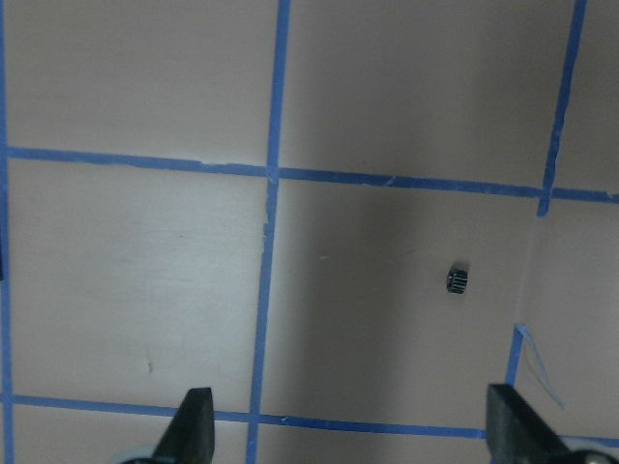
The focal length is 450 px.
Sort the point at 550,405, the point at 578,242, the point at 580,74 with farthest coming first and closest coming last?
the point at 550,405 > the point at 578,242 > the point at 580,74

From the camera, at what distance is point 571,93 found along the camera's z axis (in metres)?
0.363

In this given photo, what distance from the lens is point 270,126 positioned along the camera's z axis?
372 mm

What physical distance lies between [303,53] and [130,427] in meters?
0.380

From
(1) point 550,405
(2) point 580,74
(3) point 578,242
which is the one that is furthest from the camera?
(1) point 550,405

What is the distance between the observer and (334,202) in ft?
1.256

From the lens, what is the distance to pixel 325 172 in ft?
1.242

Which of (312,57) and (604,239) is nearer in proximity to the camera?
(312,57)

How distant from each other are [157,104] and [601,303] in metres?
0.421

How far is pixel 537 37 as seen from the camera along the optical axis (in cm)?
35.5

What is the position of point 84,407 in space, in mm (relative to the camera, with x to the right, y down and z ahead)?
(-220, 170, 428)

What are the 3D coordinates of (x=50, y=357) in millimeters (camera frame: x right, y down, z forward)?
(-246, 118, 417)

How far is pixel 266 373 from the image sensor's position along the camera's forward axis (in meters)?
0.416

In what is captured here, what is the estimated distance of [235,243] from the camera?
0.392m

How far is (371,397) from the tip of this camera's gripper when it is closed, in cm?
27.9

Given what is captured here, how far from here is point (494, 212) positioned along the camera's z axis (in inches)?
15.04

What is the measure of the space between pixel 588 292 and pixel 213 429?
372mm

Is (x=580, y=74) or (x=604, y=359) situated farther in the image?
(x=604, y=359)

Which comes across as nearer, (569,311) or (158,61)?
(158,61)

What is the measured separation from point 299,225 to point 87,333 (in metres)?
0.220

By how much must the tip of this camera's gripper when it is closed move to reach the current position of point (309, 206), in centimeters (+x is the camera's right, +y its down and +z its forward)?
(-1.6, -8.0, 22.4)

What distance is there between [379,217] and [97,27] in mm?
278

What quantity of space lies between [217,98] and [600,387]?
0.431 meters

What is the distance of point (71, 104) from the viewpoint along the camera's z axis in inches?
14.59

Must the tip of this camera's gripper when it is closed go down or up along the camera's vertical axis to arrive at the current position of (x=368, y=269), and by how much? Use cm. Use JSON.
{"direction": "up", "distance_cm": 2.5}

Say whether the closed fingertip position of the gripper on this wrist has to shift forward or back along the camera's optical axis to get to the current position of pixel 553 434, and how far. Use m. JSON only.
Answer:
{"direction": "back", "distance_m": 0.046}

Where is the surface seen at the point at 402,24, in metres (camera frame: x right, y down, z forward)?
(0.071, -0.164, 0.356)
